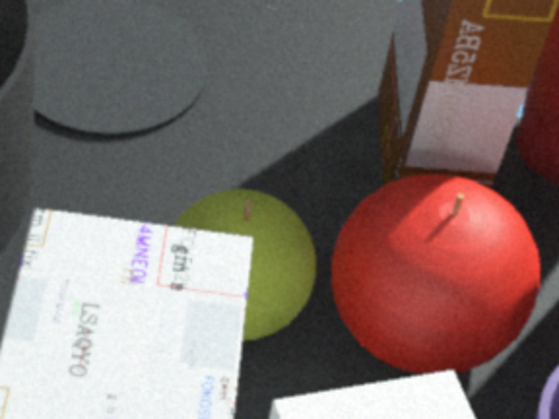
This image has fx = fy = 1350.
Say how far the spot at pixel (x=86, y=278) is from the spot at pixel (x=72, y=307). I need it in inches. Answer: 0.4
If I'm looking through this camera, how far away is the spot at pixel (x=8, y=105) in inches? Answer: 20.5
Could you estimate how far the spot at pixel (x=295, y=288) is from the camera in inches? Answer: 21.2
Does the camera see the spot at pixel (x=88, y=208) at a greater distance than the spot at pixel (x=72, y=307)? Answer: Yes.
